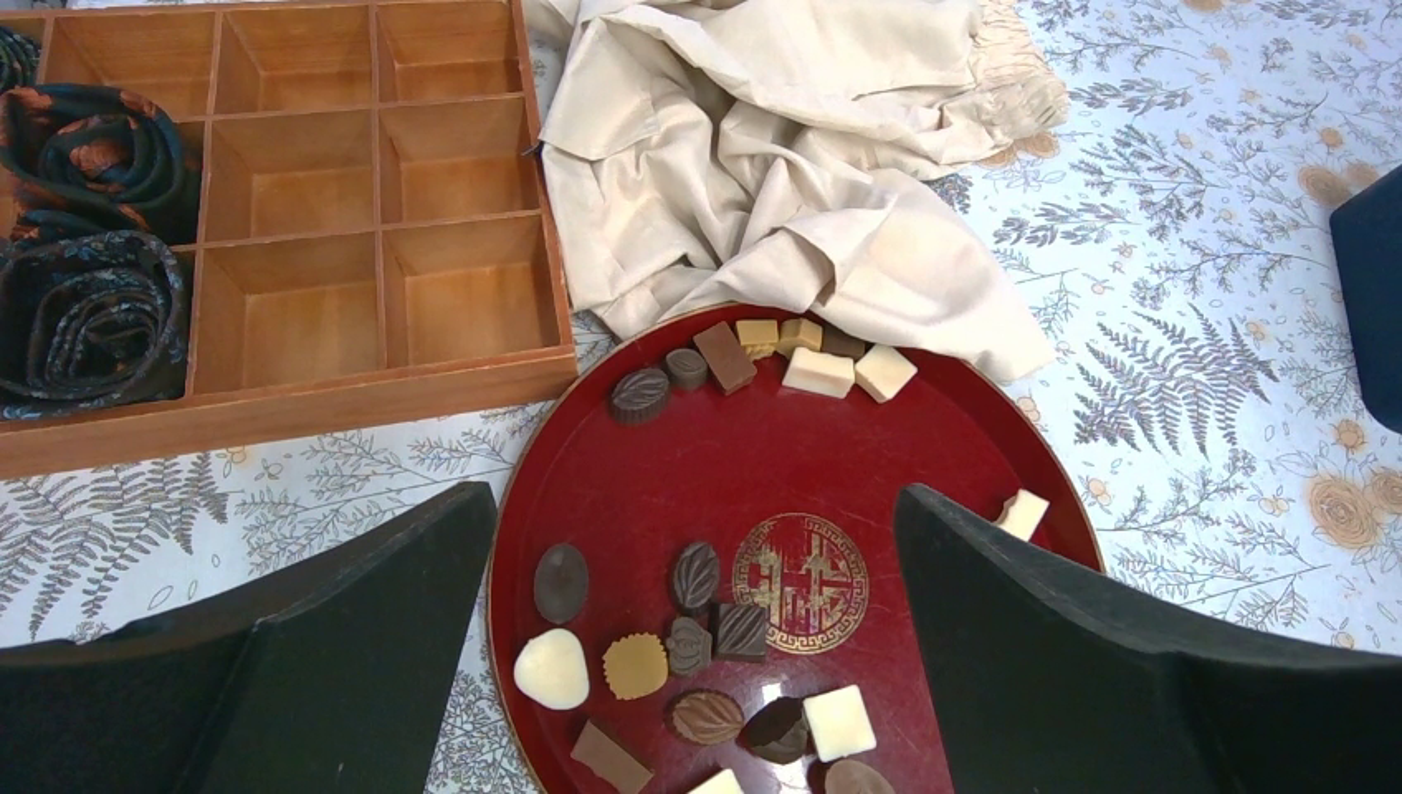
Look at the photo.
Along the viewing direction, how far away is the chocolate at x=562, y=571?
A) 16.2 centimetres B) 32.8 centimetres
B
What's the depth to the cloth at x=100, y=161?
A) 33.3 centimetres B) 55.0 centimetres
A
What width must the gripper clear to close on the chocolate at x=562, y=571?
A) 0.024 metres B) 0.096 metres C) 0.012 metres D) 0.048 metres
A
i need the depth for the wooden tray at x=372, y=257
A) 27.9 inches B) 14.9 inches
B
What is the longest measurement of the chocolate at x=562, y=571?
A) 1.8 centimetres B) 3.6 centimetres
B
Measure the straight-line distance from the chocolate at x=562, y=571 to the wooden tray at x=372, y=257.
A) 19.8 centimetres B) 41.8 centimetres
A
